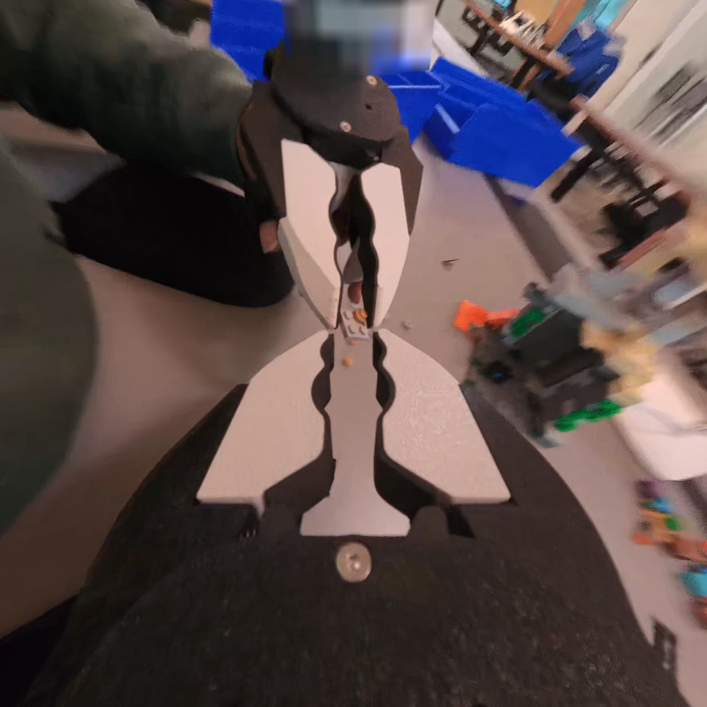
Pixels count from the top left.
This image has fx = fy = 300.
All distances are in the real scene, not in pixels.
Please estimate how far the spot at pixel (x=572, y=218) lies from the spot at pixel (x=659, y=604). Answer: 3682 mm
Find the depth of the spot at pixel (x=572, y=218). Answer: 2954 mm
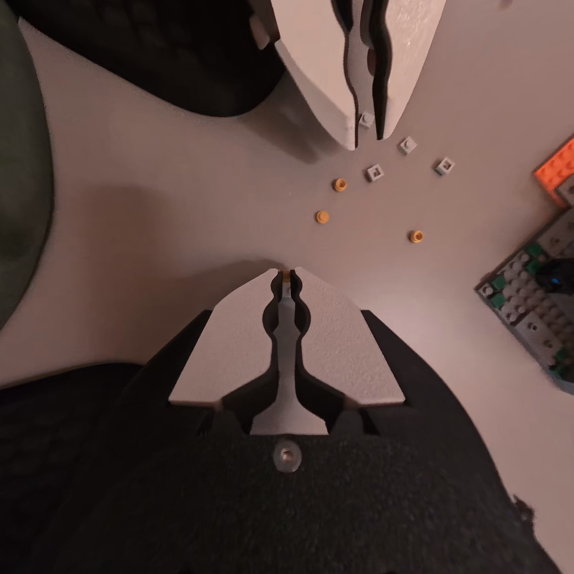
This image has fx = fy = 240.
Please estimate how far the spot at pixel (x=326, y=259) lies from the spot at pixel (x=555, y=33). Answer: 214 mm
Find the depth of the spot at pixel (x=555, y=33). Answer: 160 mm
